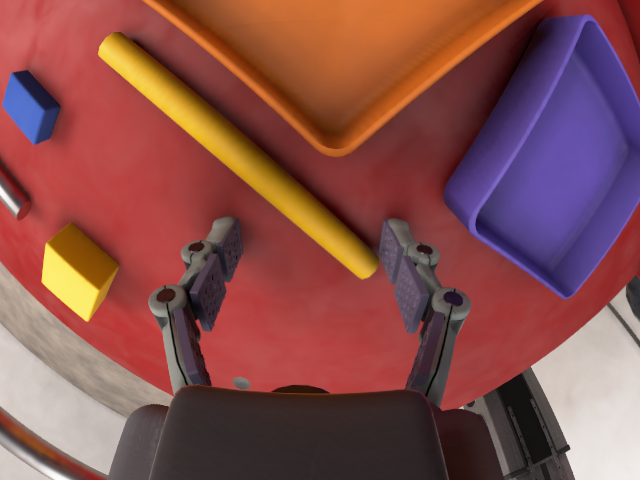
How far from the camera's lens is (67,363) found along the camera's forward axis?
6.108ft

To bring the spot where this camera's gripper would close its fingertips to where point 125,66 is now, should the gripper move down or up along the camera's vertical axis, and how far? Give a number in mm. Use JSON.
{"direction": "up", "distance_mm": 80}

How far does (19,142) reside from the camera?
107mm

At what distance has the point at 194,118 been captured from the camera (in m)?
0.102

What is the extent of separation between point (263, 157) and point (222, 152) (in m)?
0.018

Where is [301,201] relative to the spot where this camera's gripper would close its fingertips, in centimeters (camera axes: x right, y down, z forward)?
(-0.4, -2.1, -1.5)

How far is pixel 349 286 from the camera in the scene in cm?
17.0

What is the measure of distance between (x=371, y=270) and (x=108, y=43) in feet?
0.571

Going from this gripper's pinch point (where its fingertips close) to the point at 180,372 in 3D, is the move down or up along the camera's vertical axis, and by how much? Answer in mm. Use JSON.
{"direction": "down", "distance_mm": 34}

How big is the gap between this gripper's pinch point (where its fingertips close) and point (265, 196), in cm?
3.5

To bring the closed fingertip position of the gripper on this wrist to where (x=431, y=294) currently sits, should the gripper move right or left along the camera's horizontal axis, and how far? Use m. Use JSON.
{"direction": "right", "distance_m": 0.048}

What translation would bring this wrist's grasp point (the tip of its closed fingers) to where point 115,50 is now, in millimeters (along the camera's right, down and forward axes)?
(-87, -89, -59)

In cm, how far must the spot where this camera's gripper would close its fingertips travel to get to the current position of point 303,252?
1.7

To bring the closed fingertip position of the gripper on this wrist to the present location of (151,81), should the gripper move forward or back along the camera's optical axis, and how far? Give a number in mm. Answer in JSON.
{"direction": "back", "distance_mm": 48}

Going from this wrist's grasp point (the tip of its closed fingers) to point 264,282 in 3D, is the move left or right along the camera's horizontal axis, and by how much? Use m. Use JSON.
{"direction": "left", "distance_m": 0.029}

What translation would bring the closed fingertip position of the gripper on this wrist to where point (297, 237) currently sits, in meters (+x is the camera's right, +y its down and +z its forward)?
(-0.007, -0.005, 0.011)

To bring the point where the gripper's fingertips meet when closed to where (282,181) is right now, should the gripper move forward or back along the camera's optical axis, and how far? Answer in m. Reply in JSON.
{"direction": "back", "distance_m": 0.019}

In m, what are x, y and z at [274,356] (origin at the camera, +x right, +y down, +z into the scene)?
(-0.036, 0.093, 0.208)

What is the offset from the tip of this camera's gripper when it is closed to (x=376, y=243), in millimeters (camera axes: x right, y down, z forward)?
(36, -2, 14)
